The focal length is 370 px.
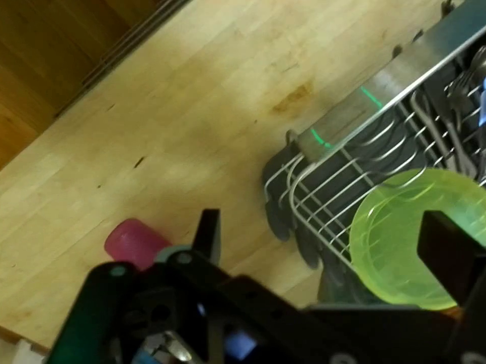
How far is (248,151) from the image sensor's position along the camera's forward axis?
1.688ft

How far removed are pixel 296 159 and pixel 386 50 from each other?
7.14 inches

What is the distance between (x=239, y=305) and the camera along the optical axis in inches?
3.43

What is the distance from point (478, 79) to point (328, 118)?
0.639 ft

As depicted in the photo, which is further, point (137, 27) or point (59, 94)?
point (59, 94)

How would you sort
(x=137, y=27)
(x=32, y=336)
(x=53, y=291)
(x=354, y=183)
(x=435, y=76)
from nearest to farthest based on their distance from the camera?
(x=435, y=76) < (x=354, y=183) < (x=53, y=291) < (x=32, y=336) < (x=137, y=27)

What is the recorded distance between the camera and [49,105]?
1378 millimetres

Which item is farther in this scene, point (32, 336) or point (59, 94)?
point (59, 94)

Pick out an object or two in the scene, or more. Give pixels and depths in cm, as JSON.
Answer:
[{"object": "cup", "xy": [134, 242], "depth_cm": 49.9}]

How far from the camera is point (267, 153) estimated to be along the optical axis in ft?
1.71

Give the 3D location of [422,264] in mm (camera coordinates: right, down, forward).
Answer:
(230, 107, 472)

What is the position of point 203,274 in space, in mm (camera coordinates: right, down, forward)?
(-11, 27, 107)

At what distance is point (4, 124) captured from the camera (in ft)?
4.54

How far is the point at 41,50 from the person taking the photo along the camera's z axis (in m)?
1.28

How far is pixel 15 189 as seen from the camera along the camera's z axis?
0.49 m

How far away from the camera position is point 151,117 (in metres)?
0.47

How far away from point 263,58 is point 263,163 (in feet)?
0.48

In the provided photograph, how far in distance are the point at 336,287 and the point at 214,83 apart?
392 mm
